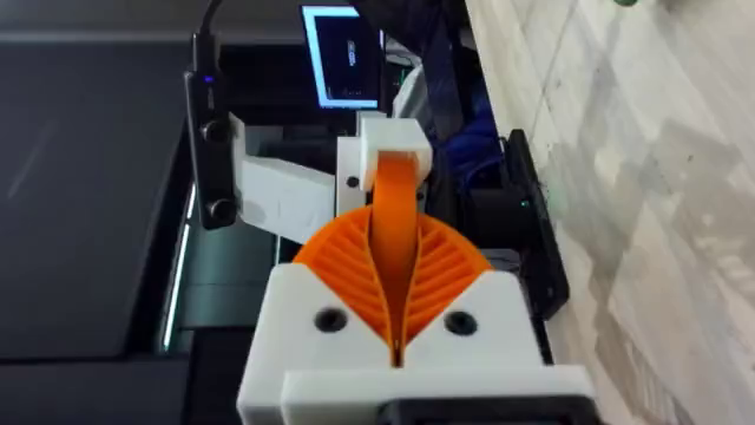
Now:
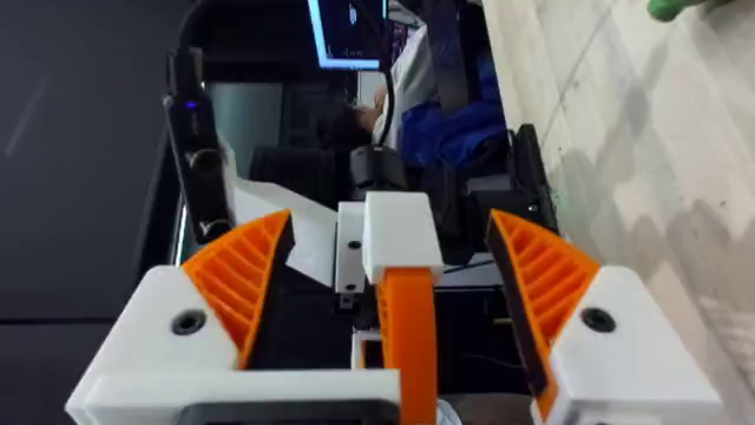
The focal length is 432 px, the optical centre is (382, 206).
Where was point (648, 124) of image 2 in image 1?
[622, 103]
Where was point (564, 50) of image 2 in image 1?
[547, 55]
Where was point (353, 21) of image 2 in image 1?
[352, 63]
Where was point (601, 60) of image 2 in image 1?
[578, 57]
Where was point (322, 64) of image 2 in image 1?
[322, 104]
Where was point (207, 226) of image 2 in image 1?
[212, 206]
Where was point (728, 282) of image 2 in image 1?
[698, 225]
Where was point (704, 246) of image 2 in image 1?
[676, 198]
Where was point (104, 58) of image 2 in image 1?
[111, 101]
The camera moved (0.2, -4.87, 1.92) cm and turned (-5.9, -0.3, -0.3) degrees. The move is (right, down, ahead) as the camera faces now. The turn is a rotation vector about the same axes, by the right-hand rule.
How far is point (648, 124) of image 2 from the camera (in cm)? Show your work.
In image 1: (622, 103)
Lens distortion: small
Without the rotation = (622, 103) rotated by (5.9, 0.3, 0.3) degrees = (633, 56)
Parallax in y = 56 − 124 = -68 px
Pixels from centre = 56 − 206 = -150 px
Depth = (focal length × move down − pixels from centre × move ahead) / parallax = (432 × (-4.87) − (-150) × 1.92) / (-68) = (-2103.84 − (-288)) / (-68) = -1815.84 / (-68) = 26.7 cm
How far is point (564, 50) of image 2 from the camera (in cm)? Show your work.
In image 1: (547, 55)
Lens distortion: small
Without the rotation = (547, 55) rotated by (5.9, 0.3, 0.3) degrees = (558, 4)
Parallax in y = 4 − 50 = -46 px
Pixels from centre = 4 − 206 = -202 px
Depth = (focal length × move down − pixels from centre × move ahead) / parallax = (432 × (-4.87) − (-202) × 1.92) / (-46) = (-2103.84 − (-387.84)) / (-46) = -1716 / (-46) = 37.3 cm
